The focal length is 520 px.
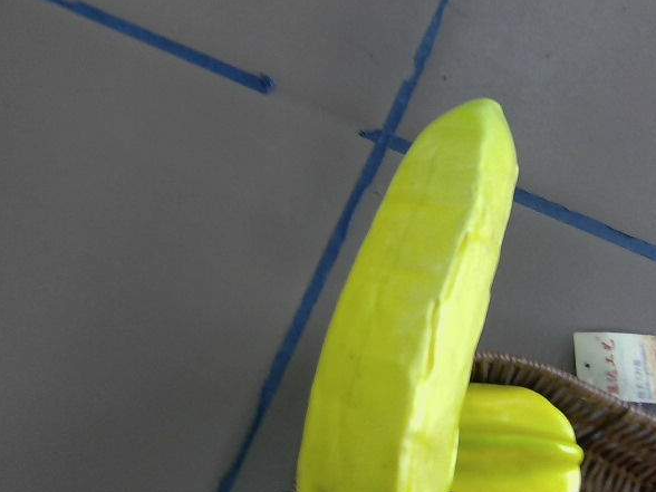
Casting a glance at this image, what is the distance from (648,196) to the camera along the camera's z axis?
35.3 centimetres

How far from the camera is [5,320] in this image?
36.6 centimetres

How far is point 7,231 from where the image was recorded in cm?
37.4

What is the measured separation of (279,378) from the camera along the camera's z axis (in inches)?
13.82

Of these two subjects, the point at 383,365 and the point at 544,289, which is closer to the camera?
the point at 383,365

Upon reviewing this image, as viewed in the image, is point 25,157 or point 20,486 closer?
point 20,486

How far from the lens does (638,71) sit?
1.194 ft

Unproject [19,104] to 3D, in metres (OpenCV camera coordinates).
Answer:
(-0.233, -0.107, 0.385)

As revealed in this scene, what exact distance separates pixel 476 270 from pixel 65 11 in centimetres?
40.2

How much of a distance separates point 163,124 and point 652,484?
401mm

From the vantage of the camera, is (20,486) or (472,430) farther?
(20,486)

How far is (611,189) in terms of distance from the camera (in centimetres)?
35.5

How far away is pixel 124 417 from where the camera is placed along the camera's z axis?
354 mm

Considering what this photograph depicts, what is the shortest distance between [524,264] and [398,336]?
0.853 feet

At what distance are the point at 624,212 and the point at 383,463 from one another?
314 millimetres

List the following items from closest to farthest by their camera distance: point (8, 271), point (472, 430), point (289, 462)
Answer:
point (472, 430)
point (289, 462)
point (8, 271)

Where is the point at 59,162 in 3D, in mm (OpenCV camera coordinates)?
(-198, -62, 378)

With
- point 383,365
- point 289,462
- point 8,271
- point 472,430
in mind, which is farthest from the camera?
point 8,271

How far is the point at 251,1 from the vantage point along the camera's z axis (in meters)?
0.39

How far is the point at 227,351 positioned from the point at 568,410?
218 mm

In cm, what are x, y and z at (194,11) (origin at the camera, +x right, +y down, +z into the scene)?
(-10.1, -17.7, 38.7)

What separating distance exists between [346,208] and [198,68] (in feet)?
0.50

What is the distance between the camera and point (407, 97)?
0.37 meters
